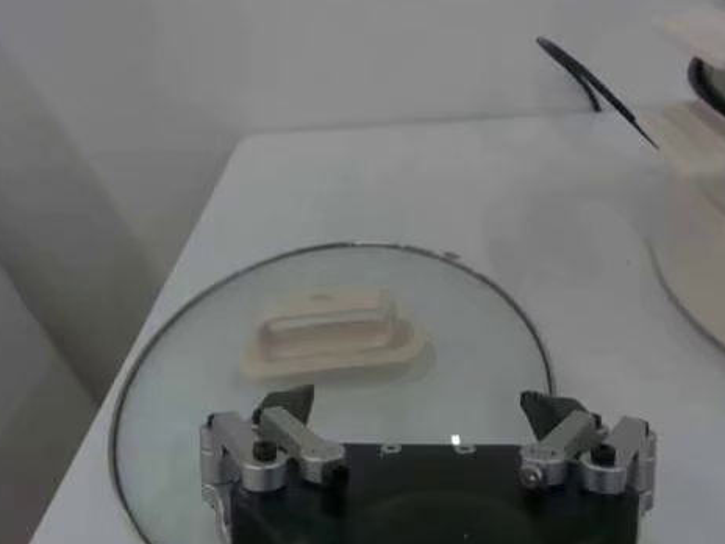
- Give me the range from the camera to the spot at pixel [160, 338]. Answer in millimeters. Tell me briefly.
- Somewhere near 389 millimetres.
- How distant is the spot at pixel [605, 474] from the spot at pixel [402, 230] in millimeters? Tell me briefly.
- 348 millimetres
- What is the Euclidean distance between the spot at pixel [160, 338] and the spot at pixel [713, 147] in millimeters? Tell me briefly.
- 389 millimetres or so.
- Tell me: the spot at pixel [605, 474] or the spot at pixel [338, 363], which is nearer the camera? Tell me briefly.
- The spot at pixel [605, 474], I think.
- Next, the distance between the spot at pixel [649, 152] and the spot at pixel [338, 363]. Answer in millimeters. Tell me briefly.
- Estimated: 458 millimetres.
- Depth of the spot at pixel [649, 152] from the viewer in millimeters? Tell me briefly.
- 560 millimetres or so.
